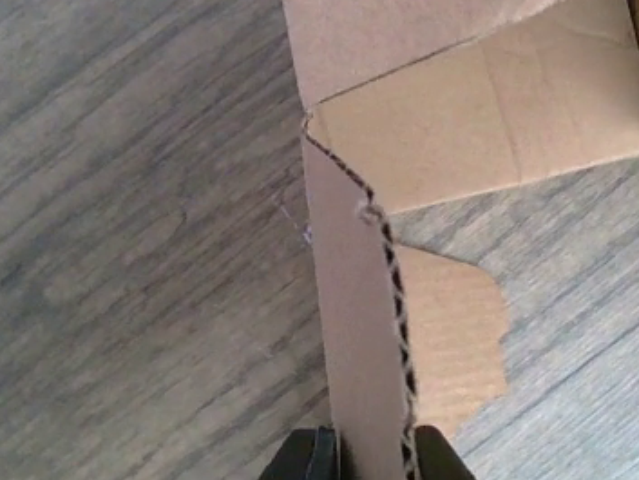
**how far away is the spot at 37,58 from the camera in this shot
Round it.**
0.22 meters

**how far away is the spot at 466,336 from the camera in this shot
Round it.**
0.21 meters

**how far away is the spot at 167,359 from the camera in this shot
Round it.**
0.21 meters

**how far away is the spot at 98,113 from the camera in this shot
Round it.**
0.22 meters

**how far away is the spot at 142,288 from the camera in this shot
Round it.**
0.21 meters

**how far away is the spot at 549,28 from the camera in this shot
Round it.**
0.21 meters

